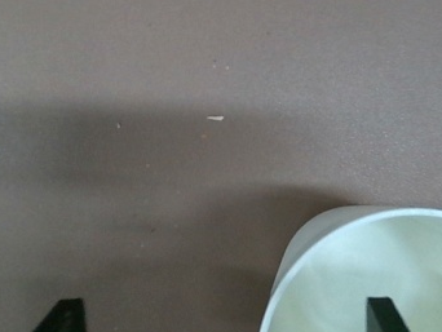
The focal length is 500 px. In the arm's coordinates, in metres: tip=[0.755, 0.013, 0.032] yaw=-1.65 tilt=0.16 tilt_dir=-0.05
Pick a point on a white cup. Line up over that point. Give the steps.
White cup: pixel (417, 317)
Going straight down, the gripper lands at: (230, 281)
Error right in the picture ~ 0.072 m
Error up in the picture ~ -0.014 m
Picture right, in the arm's axes = (cos(yaw), sin(yaw)) = (cos(-1.65), sin(-1.65)) = (-0.079, -0.997)
Picture up, in the arm's axes = (-sin(yaw), cos(yaw)) = (0.997, -0.079)
Move = error right * picture right + error up * picture up = 0.072 * (-0.079, -0.997) + (-0.014) * (0.997, -0.079) = (-0.020, -0.071) m
Target = tip + move = (0.755, 0.013) + (-0.020, -0.071) = (0.735, -0.058) m
Length of the move = sqrt((-0.020)**2 + (-0.071)**2) = 0.074 m
Lined up before the move (within 0.02 m)? 0.074 >= 0.02, so no
